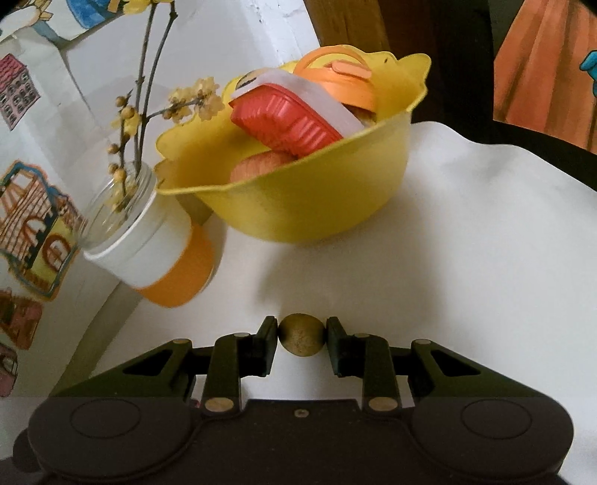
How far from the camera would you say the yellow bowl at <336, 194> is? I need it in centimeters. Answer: 15.2 centimeters
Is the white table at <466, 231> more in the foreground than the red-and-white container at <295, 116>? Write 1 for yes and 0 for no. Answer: 0
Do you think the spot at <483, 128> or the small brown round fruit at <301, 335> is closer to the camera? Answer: The small brown round fruit at <301, 335>
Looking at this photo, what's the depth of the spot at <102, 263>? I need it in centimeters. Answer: 15.8 centimeters
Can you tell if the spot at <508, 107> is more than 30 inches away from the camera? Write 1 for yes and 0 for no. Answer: 0
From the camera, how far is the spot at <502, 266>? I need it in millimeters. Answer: 154 millimeters
